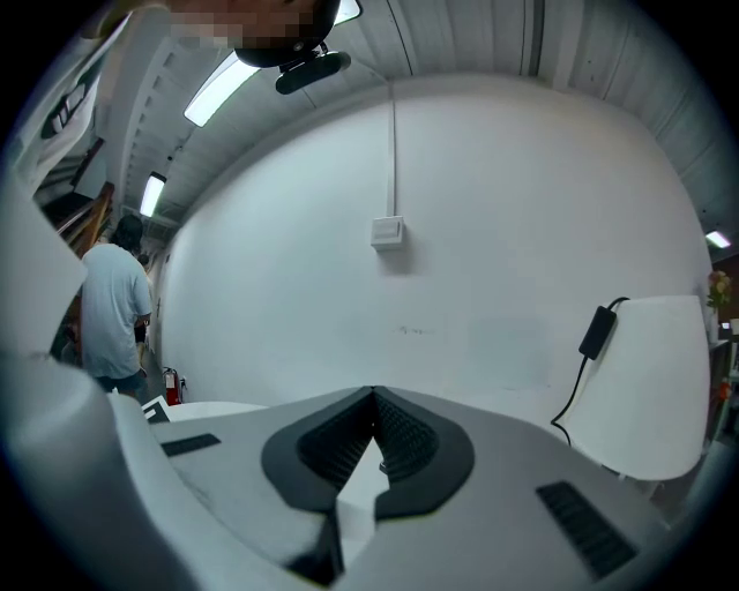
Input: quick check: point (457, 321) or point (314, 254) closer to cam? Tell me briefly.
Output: Point (457, 321).
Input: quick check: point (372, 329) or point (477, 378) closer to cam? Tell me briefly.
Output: Point (477, 378).
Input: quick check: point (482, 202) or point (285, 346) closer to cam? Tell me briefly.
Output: Point (482, 202).
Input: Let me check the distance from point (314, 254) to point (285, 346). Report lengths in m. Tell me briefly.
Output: About 0.346 m apart.
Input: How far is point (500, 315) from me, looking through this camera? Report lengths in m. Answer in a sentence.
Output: I'd say 0.360 m.
